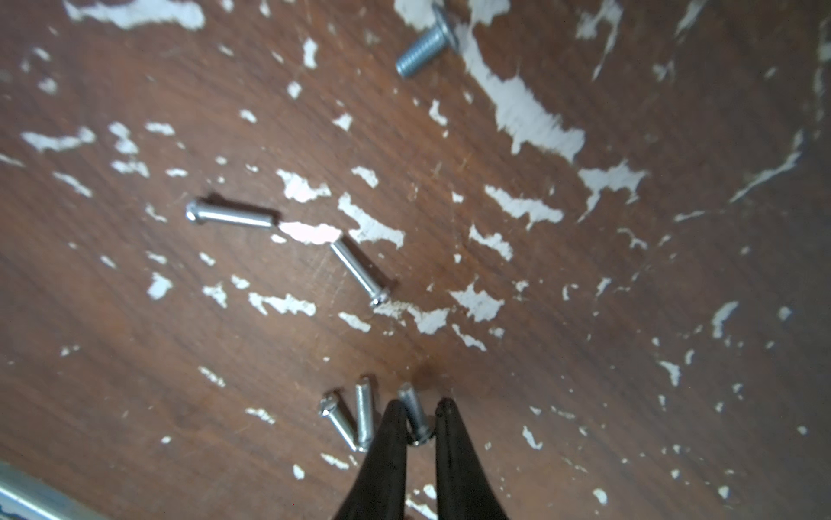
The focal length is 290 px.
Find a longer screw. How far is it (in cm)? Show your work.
Pixel: (422, 432)
Endpoints: (407, 382), (423, 443)
Apparent span = √((423 − 407)² + (443 − 382)²) = 63 px
Real span ≈ 2.1 cm
Distance = focal length × real span / apparent span = 290 × 2.1 / 63 = 9.7 cm
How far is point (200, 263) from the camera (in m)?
0.091
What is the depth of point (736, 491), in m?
0.113
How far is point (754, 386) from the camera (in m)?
0.100
